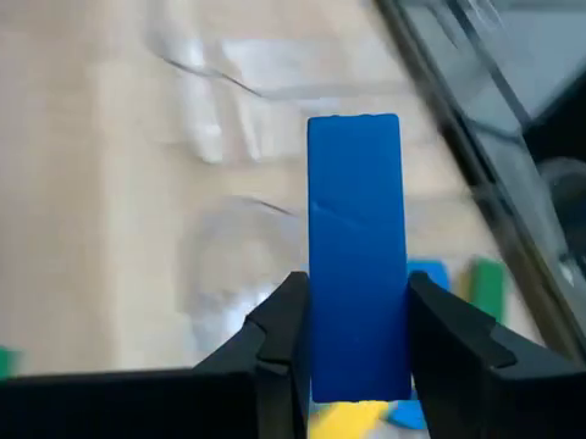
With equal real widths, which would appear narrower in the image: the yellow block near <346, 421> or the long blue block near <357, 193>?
The yellow block

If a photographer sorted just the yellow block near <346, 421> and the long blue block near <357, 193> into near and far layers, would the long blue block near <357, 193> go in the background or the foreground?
The foreground

